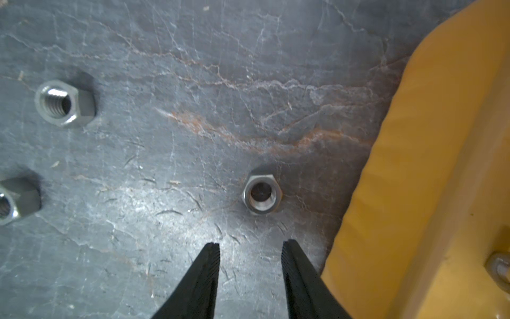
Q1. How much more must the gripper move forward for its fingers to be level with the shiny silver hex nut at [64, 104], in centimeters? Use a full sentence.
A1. Along where the gripper points, the separation between its tips and the shiny silver hex nut at [64, 104] is 5.0 centimeters.

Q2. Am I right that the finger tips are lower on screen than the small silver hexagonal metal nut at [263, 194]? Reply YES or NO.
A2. YES.

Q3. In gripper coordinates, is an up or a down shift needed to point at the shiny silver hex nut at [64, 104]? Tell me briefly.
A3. The gripper should go up.

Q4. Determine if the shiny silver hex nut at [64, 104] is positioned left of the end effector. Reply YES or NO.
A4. YES

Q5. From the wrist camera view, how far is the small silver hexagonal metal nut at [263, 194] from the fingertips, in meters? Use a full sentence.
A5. The gap between the jaw tips and the small silver hexagonal metal nut at [263, 194] is about 0.038 meters.

